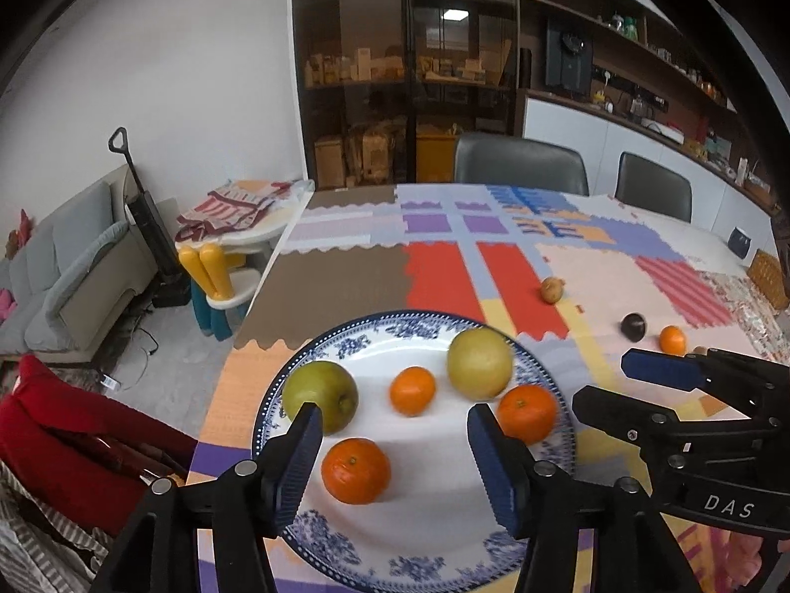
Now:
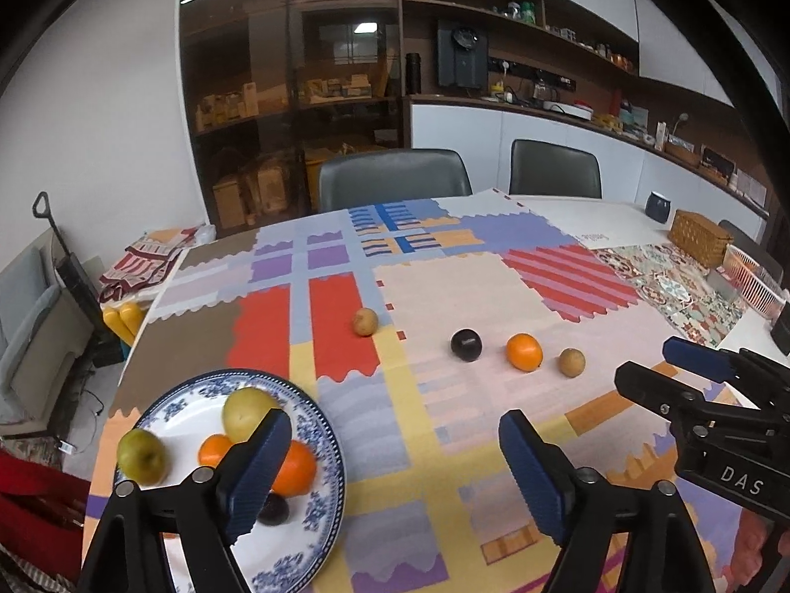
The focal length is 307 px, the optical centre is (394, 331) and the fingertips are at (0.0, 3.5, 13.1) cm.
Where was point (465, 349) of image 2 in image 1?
[632, 330]
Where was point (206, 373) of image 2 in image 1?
[393, 310]
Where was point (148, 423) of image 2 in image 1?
[314, 358]
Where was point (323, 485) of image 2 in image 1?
[553, 434]
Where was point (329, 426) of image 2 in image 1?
[551, 378]
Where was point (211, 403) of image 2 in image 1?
[403, 343]
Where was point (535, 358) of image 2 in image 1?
[682, 347]
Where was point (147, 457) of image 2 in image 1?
[340, 398]
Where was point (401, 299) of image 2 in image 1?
[569, 277]
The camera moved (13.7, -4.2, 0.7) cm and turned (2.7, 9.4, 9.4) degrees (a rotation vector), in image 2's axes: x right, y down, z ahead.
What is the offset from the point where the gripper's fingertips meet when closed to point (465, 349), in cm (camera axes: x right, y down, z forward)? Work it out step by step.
In image 1: (632, 330)
Lens distortion: too large to triangulate
Depth ≈ 27.1 cm
Right of the camera = (x - centre x) · depth / focal length = (465 - 394) · 27.1 / 307 = 6.3 cm
Down from the camera = (y - centre y) · depth / focal length = (349 - 331) · 27.1 / 307 = 1.6 cm
Offset = (right, down, depth) - fingertips = (6.3, 1.6, 27.1) - (0.0, 3.5, 13.1) = (6.3, -1.9, 14.0) cm
Would closing now pinch that exact spot? no
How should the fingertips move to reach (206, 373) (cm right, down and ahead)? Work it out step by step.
In image 1: (393, 310)
Lens distortion: too large to triangulate
Depth ≈ 25.5 cm
Right of the camera ≈ -18.2 cm
Down from the camera ≈ 4.0 cm
Offset = (right, down, depth) - fingertips = (-18.2, 4.0, 25.5) - (0.0, 3.5, 13.1) = (-18.2, 0.5, 12.4) cm
Would closing now pinch that exact spot? no
